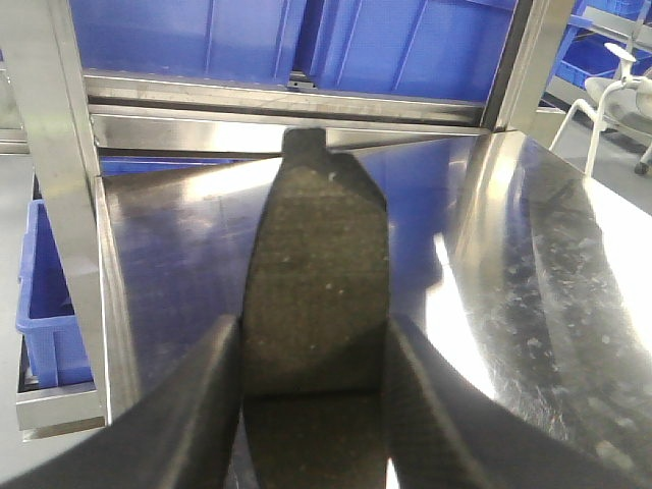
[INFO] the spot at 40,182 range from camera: 555 mm
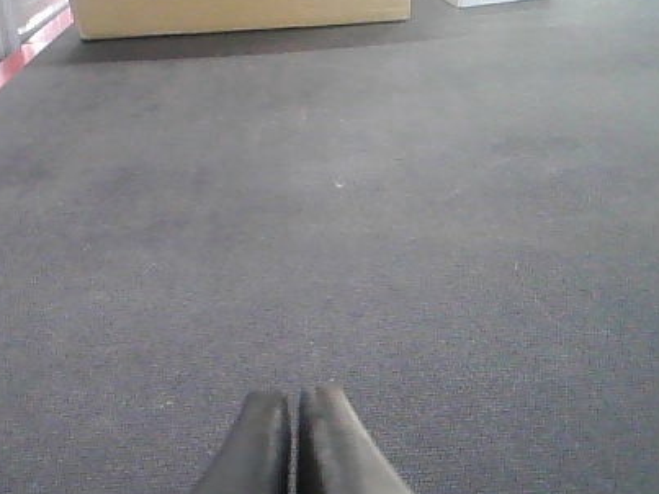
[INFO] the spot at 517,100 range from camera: 765 mm
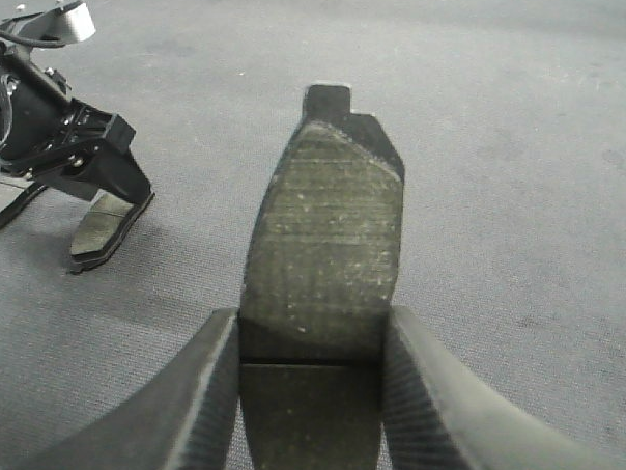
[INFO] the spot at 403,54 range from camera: 676 mm
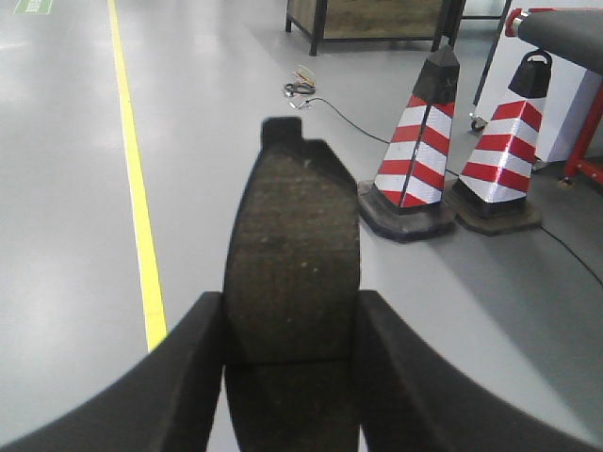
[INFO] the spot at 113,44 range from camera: 3353 mm
